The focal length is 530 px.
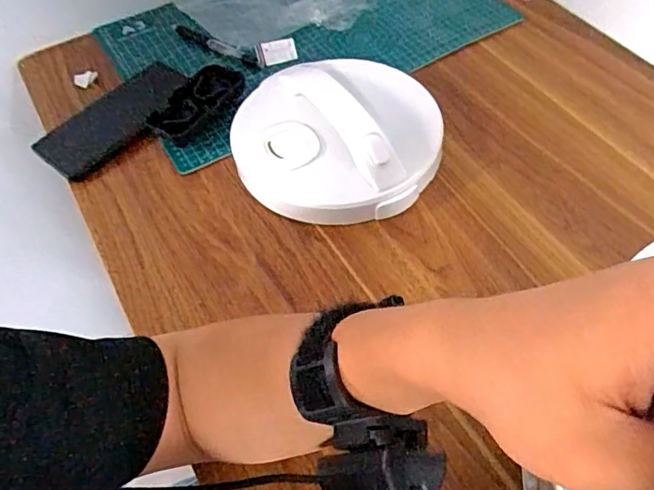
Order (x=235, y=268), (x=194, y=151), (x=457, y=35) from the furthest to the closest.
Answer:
(x=457, y=35) > (x=194, y=151) > (x=235, y=268)

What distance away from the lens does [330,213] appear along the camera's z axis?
474 millimetres

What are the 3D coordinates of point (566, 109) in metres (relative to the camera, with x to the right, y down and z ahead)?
(0.255, -0.145, 0.543)

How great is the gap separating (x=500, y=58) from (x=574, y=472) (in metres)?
0.55

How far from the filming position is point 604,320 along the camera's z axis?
0.460 ft

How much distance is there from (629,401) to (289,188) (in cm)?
37.6

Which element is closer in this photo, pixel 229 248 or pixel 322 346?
pixel 322 346

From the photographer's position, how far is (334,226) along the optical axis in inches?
19.02

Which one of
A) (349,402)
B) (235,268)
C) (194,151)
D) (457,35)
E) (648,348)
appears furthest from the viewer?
(457,35)

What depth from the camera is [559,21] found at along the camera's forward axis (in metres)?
0.63

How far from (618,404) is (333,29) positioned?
0.59m

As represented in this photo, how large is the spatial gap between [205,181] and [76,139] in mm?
150

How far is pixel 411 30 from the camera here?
631 mm

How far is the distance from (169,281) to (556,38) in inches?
20.02

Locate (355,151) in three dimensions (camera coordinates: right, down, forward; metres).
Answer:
(0.026, -0.084, 0.475)

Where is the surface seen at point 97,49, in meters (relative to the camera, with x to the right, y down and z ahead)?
(-0.275, -0.237, 0.687)

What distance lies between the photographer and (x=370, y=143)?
18.36 inches

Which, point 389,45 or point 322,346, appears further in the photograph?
point 389,45

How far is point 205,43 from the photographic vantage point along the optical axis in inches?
25.82

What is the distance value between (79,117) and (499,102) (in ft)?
1.45

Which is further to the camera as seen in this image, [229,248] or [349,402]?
[229,248]

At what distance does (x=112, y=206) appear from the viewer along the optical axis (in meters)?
0.53

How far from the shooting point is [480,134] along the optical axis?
53.0cm
